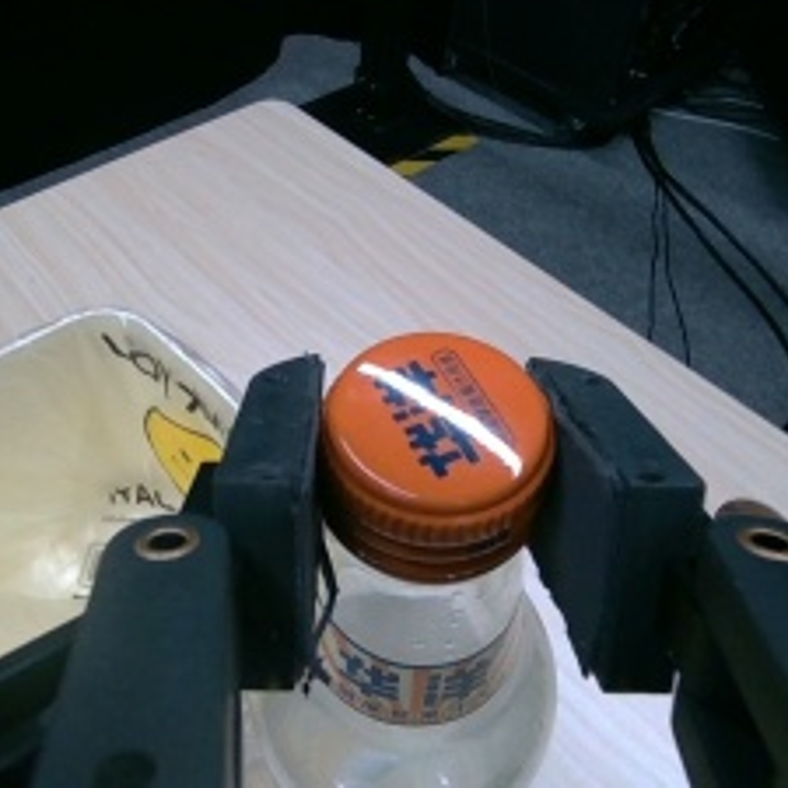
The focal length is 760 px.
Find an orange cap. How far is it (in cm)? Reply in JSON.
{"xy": [439, 446], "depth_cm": 8.5}
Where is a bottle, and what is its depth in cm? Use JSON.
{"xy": [446, 572], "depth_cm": 8.5}
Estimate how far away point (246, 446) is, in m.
0.08
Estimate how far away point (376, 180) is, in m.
0.64
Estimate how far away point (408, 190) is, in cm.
63.8
